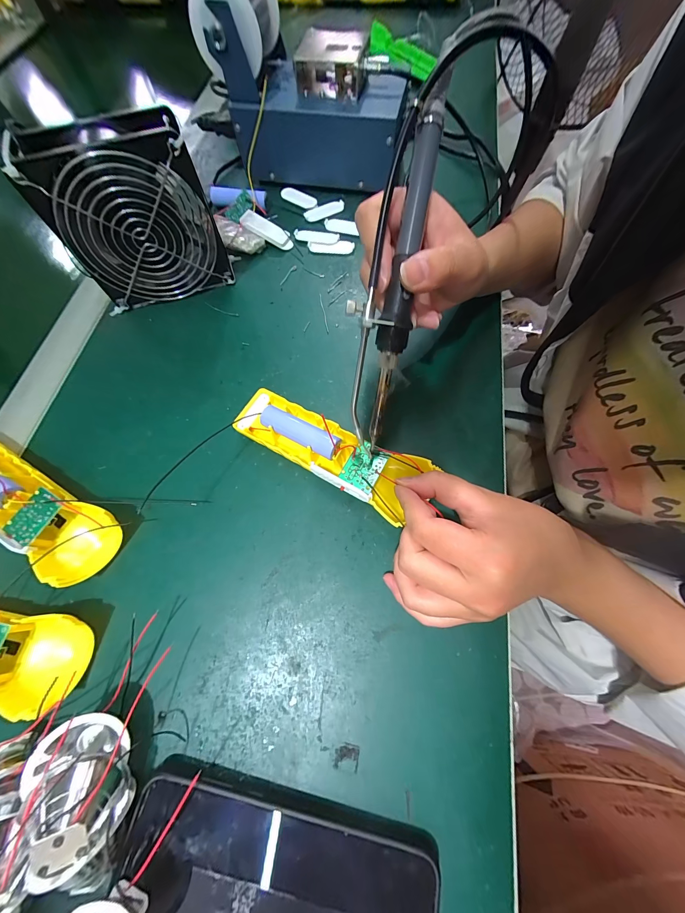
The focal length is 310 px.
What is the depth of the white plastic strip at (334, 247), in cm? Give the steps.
Opposite edges: (307, 245), (354, 248)
Actual size ≈ 5.3 cm
Size in pixels = √((354 - 307)² + (248 - 245)²) = 47 px
Distance from the camera = focal length × actual size / size in pixels = 310 × 5.3 / 47 = 35.0 cm
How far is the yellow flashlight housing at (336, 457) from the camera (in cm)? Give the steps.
Opposite edges: (235, 419), (405, 522)
Actual size ≈ 15.1 cm
Size in pixels = √((405 - 235)² + (522 - 419)²) = 199 px
Distance from the camera = focal length × actual size / size in pixels = 310 × 15.1 / 199 = 23.5 cm
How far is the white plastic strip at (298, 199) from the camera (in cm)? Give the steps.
Opposite edges: (280, 190), (316, 206)
Actual size ≈ 4.7 cm
Size in pixels = √((316 - 280)² + (206 - 190)²) = 39 px
Distance from the camera = focal length × actual size / size in pixels = 310 × 4.7 / 39 = 37.4 cm
